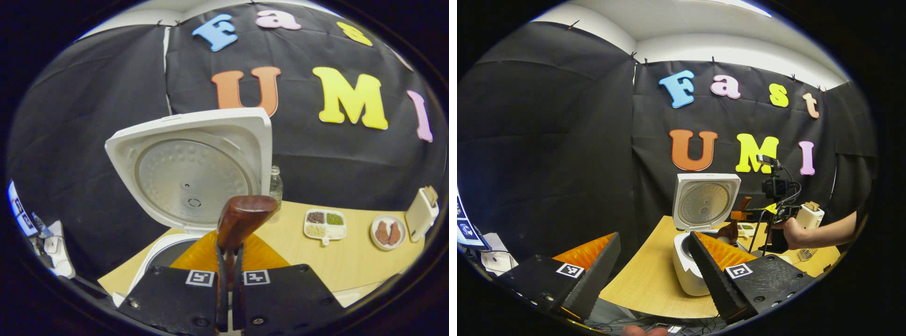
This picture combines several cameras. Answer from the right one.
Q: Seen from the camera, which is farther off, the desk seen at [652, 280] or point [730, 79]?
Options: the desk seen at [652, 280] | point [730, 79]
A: point [730, 79]
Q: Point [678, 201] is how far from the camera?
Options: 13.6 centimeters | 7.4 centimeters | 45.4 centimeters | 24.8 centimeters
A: 45.4 centimeters
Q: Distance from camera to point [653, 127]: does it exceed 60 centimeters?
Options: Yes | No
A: Yes
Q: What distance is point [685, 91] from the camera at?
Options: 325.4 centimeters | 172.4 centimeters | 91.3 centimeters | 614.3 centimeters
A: 91.3 centimeters
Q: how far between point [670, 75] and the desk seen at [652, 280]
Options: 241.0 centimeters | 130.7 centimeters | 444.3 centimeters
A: 130.7 centimeters
